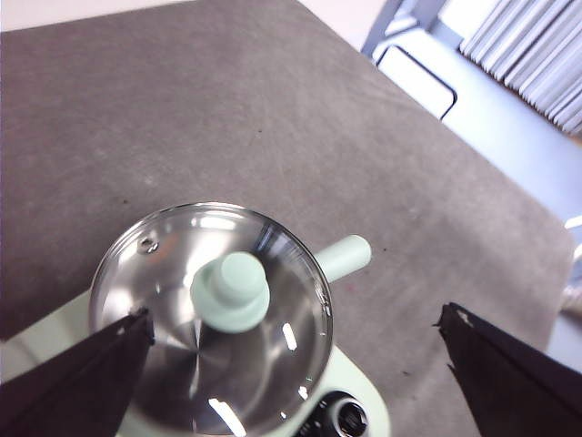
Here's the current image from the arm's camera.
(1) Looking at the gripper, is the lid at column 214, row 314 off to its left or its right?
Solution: left
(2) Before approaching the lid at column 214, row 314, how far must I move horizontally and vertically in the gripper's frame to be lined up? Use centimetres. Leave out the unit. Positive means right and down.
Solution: (-5.0, 6.6)
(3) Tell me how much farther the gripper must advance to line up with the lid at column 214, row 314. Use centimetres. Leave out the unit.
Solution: 10.2
